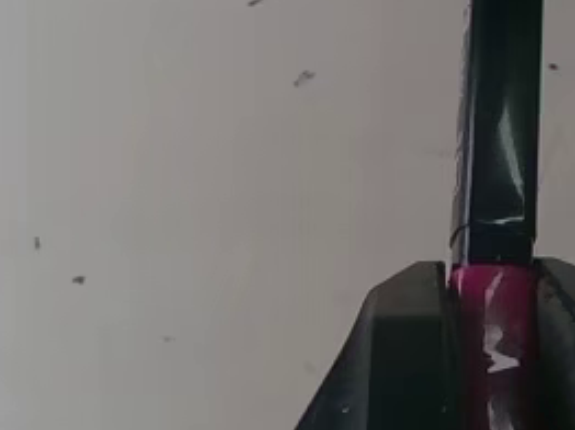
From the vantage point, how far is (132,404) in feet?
0.585

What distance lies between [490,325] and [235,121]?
14.4cm

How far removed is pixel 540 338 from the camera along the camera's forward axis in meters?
0.085

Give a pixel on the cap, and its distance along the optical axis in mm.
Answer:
[492, 420], 83 mm

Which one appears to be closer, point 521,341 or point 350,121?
point 521,341

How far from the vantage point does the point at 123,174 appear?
0.222 m

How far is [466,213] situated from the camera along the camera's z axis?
0.310 feet

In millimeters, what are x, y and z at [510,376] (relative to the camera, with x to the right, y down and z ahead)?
(22, 16, 84)

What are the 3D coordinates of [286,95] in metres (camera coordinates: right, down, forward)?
(0.000, -0.030, 0.222)

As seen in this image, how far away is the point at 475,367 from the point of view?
0.086 m

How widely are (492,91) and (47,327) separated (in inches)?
5.24

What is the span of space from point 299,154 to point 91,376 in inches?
2.69

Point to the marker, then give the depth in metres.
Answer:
(503, 121), 0.096 metres

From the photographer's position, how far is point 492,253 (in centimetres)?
9.1

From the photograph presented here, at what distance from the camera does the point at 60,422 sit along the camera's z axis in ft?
0.598

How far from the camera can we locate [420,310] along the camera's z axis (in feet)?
0.261

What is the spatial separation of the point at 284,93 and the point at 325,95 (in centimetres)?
1.2
